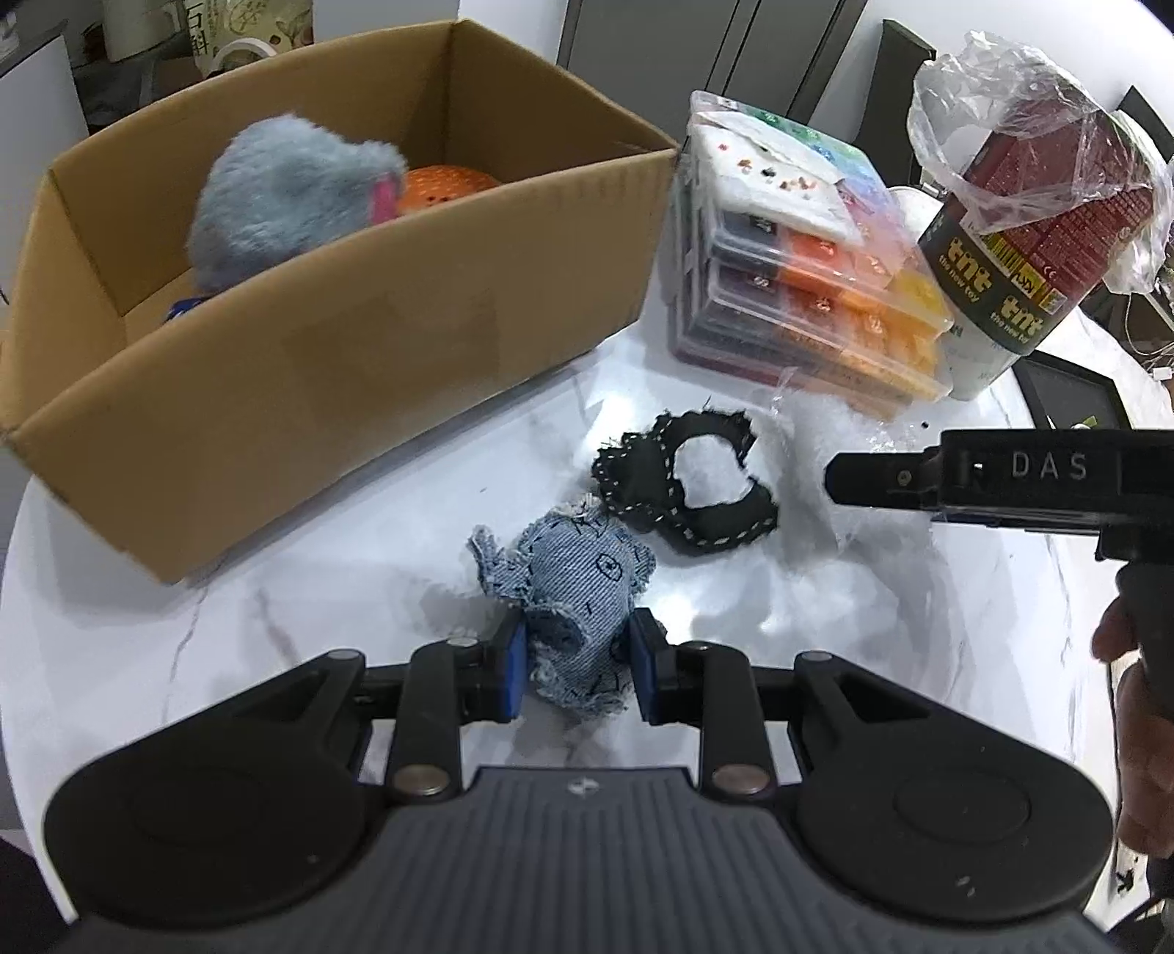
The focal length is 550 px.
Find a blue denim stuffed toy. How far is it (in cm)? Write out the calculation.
Location: (577, 571)
Edges: (551, 511), (604, 715)
Size in pixels = sqrt((604 - 551)^2 + (715 - 511)^2) = 211 px
True size ≈ 6.1 cm
Distance from the camera = focal length * true size / size in pixels = 550 * 6.1 / 211 = 15.9 cm
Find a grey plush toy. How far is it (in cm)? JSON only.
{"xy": [287, 187], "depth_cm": 13.5}
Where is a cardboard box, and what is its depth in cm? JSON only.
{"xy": [181, 435], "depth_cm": 10.0}
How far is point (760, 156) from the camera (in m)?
0.220
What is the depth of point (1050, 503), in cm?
9.5
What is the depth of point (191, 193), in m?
0.166
